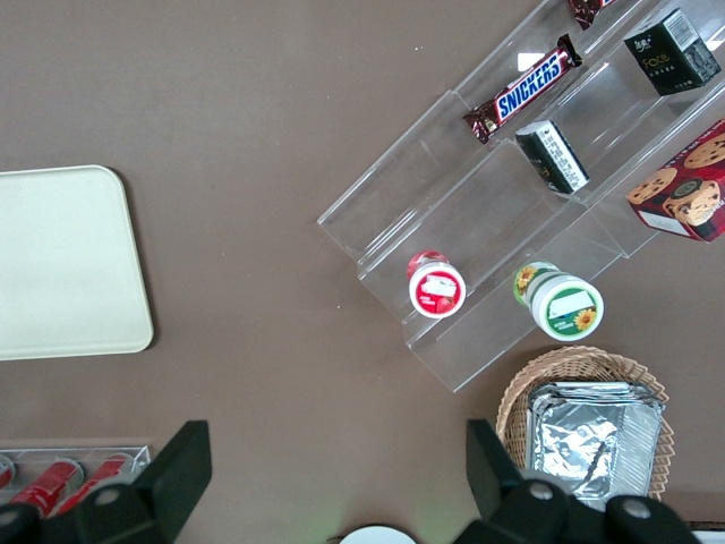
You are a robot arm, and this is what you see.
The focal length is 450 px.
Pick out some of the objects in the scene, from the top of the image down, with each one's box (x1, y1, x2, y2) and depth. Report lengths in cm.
clear acrylic display rack: [318, 0, 725, 391], 56.9 cm
clear plastic bin: [318, 0, 658, 261], 55.3 cm
chocolate candy bar: [463, 35, 581, 143], 48.0 cm
black small box: [515, 120, 589, 194], 41.8 cm
clear plastic bin: [407, 210, 622, 391], 54.7 cm
white round object: [409, 262, 466, 318], 38.6 cm
white round object: [530, 274, 604, 341], 35.6 cm
wicker basket: [496, 347, 674, 500], 60.2 cm

